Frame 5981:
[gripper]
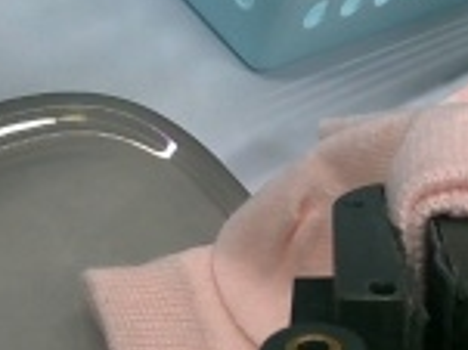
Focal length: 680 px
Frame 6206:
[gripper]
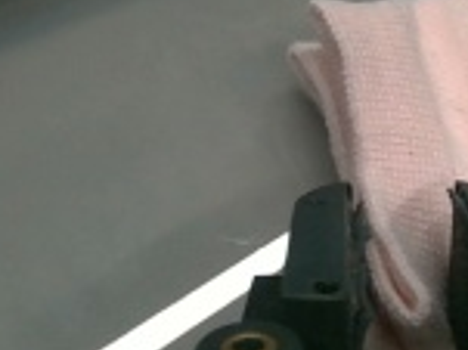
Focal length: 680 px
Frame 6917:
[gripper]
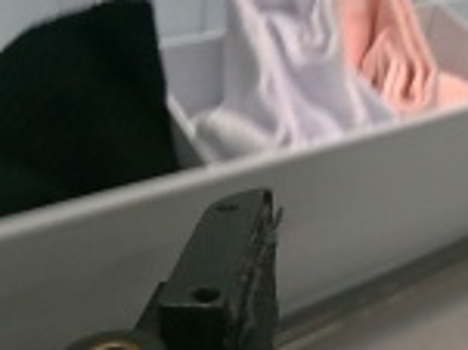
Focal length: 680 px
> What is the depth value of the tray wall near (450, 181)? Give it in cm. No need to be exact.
20 cm
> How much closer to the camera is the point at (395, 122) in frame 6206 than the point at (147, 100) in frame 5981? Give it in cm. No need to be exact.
7 cm
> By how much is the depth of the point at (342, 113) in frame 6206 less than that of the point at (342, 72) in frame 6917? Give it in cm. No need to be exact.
8 cm
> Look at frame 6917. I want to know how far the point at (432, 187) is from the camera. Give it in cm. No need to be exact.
20 cm
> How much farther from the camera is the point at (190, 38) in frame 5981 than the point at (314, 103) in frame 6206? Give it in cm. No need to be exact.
7 cm
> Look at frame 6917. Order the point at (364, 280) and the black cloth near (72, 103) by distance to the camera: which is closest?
the black cloth near (72, 103)
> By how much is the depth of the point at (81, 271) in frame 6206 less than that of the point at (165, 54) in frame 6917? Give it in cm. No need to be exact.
10 cm
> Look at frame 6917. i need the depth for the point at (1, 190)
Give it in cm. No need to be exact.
16 cm
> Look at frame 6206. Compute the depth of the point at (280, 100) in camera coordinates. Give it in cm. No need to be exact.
14 cm
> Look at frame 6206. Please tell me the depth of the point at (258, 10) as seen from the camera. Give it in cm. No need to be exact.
15 cm
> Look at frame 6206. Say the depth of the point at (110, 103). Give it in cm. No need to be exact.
13 cm
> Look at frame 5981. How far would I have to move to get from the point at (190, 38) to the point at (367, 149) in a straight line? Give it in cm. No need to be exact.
10 cm
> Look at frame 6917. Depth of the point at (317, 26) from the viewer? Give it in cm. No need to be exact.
20 cm
